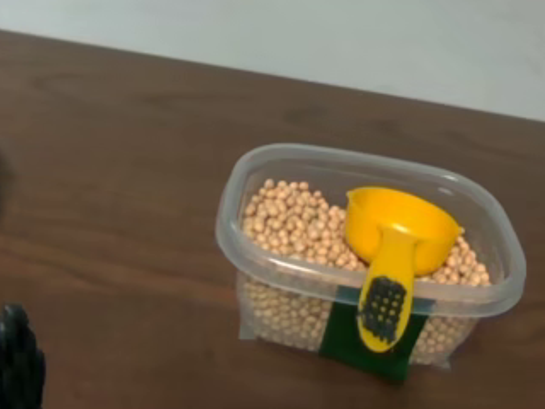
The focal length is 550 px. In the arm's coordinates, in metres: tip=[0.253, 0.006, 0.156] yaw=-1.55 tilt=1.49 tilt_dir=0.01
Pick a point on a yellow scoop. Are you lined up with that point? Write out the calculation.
Yellow scoop: pixel (401, 229)
Spot straight below the gripper: below the picture
Gap right in the picture ~ 0.070 m
Gap up in the picture ~ 0.197 m
Picture right, in the arm's axes = (cos(yaw), sin(yaw)) = (cos(-1.55), sin(-1.55)) = (0.021, -1.000)
Picture up, in the arm's axes = (-sin(yaw), cos(yaw)) = (1.000, 0.021)
Move = gap right * picture right + gap up * picture up = 0.070 * (0.021, -1.000) + 0.197 * (1.000, 0.021) = (0.198, -0.066) m
Goal = tip + move = (0.253, 0.006) + (0.198, -0.066) = (0.451, -0.060) m
Distance to move = sqrt(0.198**2 + (-0.066)**2) = 0.209 m
Lined up (within 0.02 m)? 0.209 >= 0.02, so no
